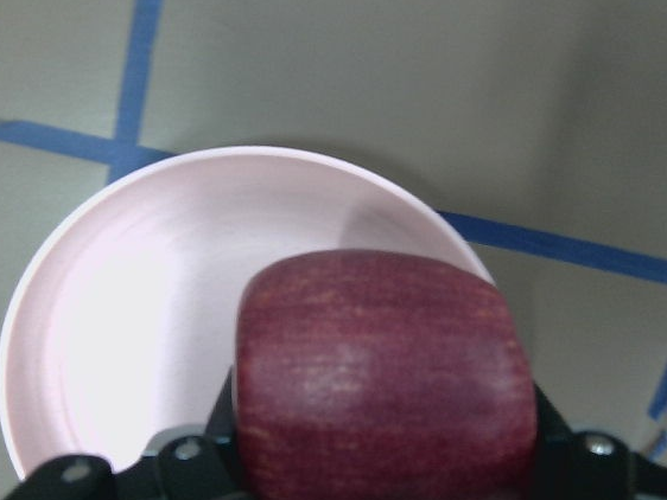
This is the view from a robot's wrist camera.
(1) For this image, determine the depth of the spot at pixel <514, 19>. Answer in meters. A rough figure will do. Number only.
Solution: 0.20
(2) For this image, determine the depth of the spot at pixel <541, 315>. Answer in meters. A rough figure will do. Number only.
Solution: 0.22
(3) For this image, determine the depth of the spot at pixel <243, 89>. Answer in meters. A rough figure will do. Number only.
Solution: 0.21
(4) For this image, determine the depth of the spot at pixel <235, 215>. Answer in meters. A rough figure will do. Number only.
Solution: 0.21
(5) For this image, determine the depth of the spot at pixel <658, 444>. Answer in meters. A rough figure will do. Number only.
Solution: 0.23
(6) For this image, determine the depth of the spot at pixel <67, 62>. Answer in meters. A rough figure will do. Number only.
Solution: 0.21
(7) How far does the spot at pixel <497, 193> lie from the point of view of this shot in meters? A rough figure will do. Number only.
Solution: 0.21
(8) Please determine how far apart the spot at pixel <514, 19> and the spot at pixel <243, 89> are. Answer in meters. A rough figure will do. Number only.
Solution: 0.10
